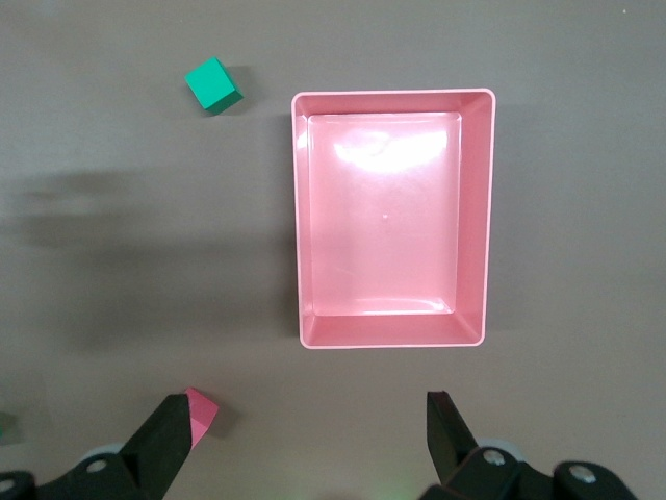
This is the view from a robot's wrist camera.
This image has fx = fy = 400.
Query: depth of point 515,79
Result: 55.8 centimeters
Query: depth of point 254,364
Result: 64.3 centimeters
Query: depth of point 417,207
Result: 59.2 centimeters
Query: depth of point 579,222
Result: 59.3 centimeters
